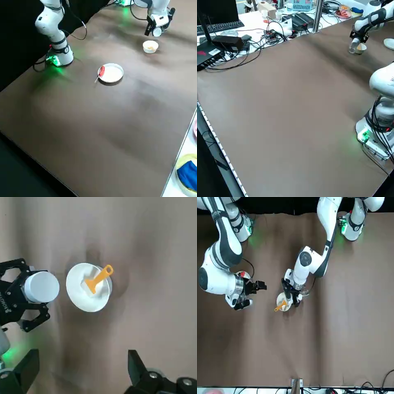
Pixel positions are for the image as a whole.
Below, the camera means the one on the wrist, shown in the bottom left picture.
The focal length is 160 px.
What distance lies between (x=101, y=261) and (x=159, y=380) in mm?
323

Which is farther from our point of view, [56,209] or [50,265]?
[50,265]

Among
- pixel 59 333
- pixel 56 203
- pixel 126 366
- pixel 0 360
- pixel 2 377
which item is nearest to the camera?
pixel 2 377

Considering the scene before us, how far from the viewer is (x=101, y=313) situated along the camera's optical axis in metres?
0.43

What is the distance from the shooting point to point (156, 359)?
39.6 cm

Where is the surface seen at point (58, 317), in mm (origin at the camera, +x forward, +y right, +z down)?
(513, -130, 71)

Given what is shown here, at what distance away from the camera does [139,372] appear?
10.7 cm

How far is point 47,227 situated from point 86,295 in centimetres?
21.7

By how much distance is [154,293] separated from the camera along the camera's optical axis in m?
0.35

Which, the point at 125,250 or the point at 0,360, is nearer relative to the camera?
the point at 125,250

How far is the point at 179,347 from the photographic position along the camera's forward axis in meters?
0.36

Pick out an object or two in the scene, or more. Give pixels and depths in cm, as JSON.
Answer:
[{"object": "pot", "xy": [42, 287], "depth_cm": 26.5}]

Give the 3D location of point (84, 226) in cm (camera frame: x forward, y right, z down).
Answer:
(38.2, -3.4, -16.6)

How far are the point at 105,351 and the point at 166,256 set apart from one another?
306mm

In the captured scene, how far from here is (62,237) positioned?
419mm

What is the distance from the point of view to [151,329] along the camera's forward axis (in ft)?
1.25

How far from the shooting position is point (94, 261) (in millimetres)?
397

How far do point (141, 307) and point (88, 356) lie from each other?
0.24m
